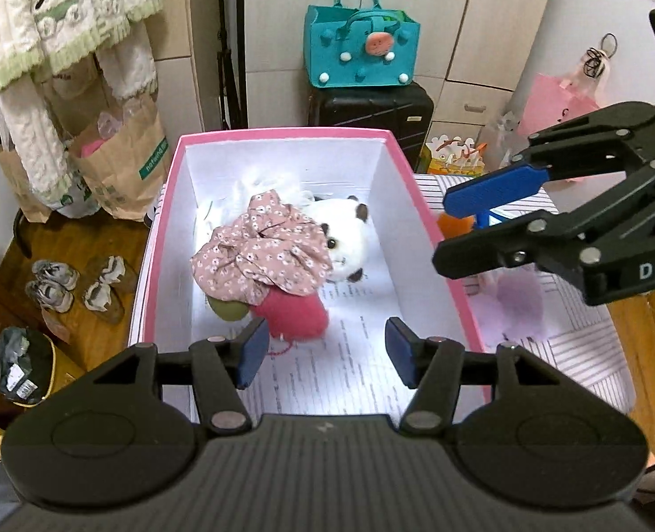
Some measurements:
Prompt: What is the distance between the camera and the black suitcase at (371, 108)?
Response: 0.815 m

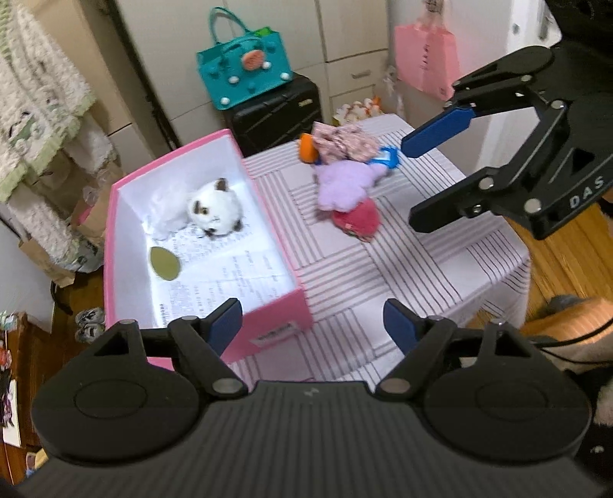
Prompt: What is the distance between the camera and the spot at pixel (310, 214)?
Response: 0.419 m

